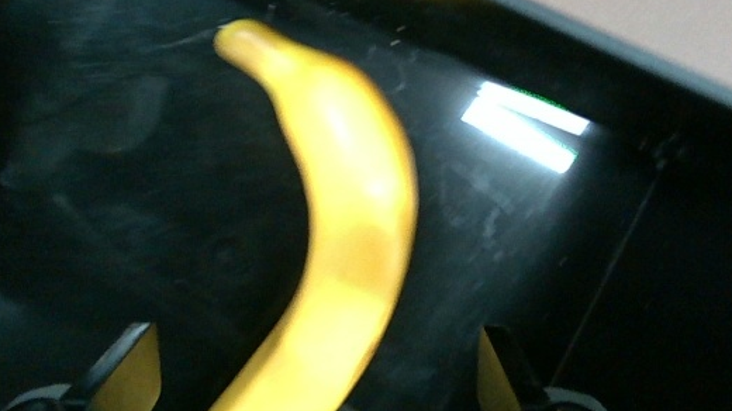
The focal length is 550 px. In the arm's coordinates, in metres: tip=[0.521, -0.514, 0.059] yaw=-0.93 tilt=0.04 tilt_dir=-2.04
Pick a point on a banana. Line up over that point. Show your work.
Banana: at (332, 256)
Where the gripper would land: (320, 326)
Error right in the picture ≈ 0.004 m
Error up in the picture ≈ 0.024 m
Picture right, in the arm's axes = (cos(yaw), sin(yaw)) = (cos(-0.93), sin(-0.93)) = (0.598, -0.802)
Picture up, in the arm's axes = (-sin(yaw), cos(yaw)) = (0.802, 0.598)
Move = error right * picture right + error up * picture up = 0.004 * (0.598, -0.802) + 0.024 * (0.802, 0.598) = (0.022, 0.011) m
Goal = tip + move = (0.521, -0.514) + (0.022, 0.011) = (0.543, -0.503) m
Distance to move = sqrt(0.022^2 + 0.011^2) = 0.025 m
Lined up before the move (within 0.02 m)? 0.025 >= 0.02, so no
